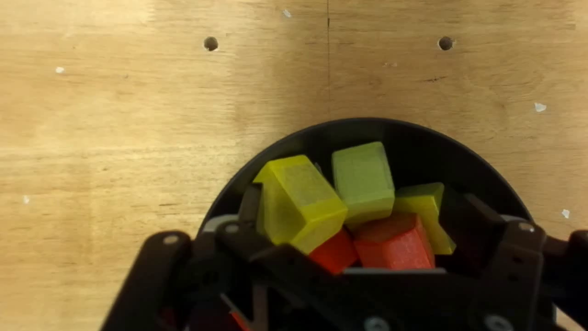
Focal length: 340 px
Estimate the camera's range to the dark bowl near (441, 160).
Approx. 171 mm.
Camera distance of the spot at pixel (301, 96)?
Approx. 227 mm.
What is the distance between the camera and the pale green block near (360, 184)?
Approx. 175 mm.
